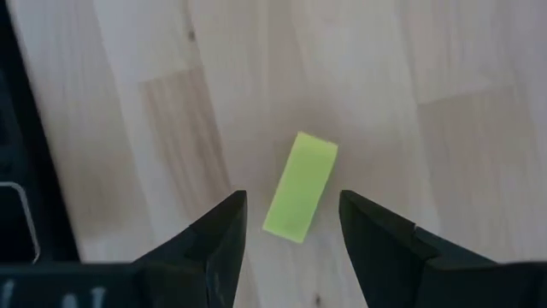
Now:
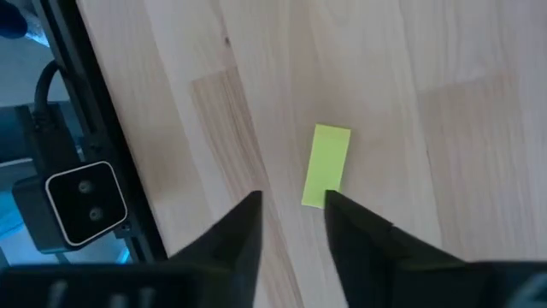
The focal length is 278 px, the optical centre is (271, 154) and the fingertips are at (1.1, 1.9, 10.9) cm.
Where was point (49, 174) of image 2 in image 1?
out of view
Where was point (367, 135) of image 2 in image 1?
[357, 153]
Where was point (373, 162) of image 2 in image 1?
[363, 187]
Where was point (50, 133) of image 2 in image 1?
out of view
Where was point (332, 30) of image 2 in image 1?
[318, 29]
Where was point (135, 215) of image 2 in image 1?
[52, 256]
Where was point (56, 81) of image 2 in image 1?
out of view
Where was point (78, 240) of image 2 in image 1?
out of view
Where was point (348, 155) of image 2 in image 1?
[331, 177]
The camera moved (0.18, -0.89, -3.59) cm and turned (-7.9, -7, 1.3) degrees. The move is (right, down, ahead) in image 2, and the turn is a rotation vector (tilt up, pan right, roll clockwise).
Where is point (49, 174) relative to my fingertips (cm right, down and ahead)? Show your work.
Same point in image 1: out of view, so can't triangulate
Estimated depth ≈ 15.7 cm
Right of the camera ≈ -12.8 cm
Down from the camera ≈ 1.2 cm
From the fingertips = (right, down, depth) − fingertips = (-12.8, 1.2, 15.7) − (1.1, 1.9, 10.9) = (-13.9, -0.7, 4.8) cm
If I closed now, would that point be between the fingertips? no
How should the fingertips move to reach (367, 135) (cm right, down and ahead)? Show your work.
Same point in image 1: (357, 153)
Lens distortion: small
Without the rotation = (357, 153) rotated by (7.9, 7, -1.3) degrees = (397, 111)
Disparity in x = 397 − 367 = 30 px
Pixels from centre = 397 − 271 = 126 px
Depth = (focal length × move right − pixels from centre × move ahead) / disparity = (278 × 0.18 − 126 × (-3.59)) / 30 = (50.04 − (-452.34)) / 30 = 502.38 / 30 = 16.7 cm
Right of the camera = (x − centre x) × depth / focal length = (367 − 271) × 16.7 / 278 = 5.8 cm
Down from the camera = (y − centre y) × depth / focal length = (135 − 154) × 16.7 / 278 = -1.1 cm
From the fingertips = (right, down, depth) − fingertips = (5.8, -1.1, 16.7) − (1.1, 1.9, 10.9) = (4.7, -3.0, 5.8) cm
If I closed now, would that point be between the fingertips? no
